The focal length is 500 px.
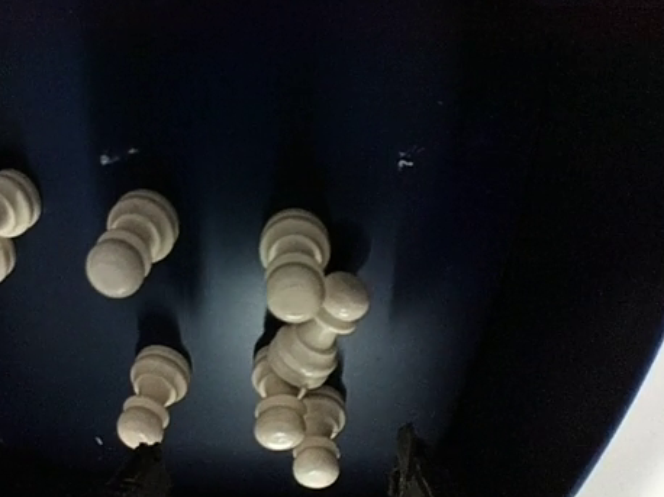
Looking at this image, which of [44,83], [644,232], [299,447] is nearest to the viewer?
[644,232]

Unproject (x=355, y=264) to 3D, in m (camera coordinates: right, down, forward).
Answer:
(0.006, 0.004, 0.116)

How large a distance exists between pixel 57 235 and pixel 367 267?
0.076 m

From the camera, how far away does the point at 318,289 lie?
0.297ft

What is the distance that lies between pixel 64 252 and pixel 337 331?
2.72 inches

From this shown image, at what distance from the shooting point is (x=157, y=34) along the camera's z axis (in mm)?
90

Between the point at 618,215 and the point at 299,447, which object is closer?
the point at 618,215

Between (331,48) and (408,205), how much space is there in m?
0.038

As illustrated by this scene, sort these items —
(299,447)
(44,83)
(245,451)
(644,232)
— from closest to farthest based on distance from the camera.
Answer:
(644,232) < (44,83) < (299,447) < (245,451)

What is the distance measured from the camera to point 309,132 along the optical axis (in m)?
0.102

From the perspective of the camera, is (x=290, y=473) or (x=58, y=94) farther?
(x=290, y=473)

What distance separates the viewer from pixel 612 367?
66 mm

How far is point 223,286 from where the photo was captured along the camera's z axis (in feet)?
0.385

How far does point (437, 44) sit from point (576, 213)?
0.143 ft

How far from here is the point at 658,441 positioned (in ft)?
0.541

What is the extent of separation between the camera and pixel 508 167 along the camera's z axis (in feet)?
0.354

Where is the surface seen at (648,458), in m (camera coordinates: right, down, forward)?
(0.134, 0.089, 0.169)

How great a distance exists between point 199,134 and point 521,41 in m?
0.072

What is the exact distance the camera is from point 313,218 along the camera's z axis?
10.8 centimetres

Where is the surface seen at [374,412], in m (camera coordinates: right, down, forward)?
(0.013, 0.047, 0.138)

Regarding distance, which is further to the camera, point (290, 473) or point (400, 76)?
point (290, 473)

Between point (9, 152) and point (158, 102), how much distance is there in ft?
0.134

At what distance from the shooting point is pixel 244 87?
0.097 m
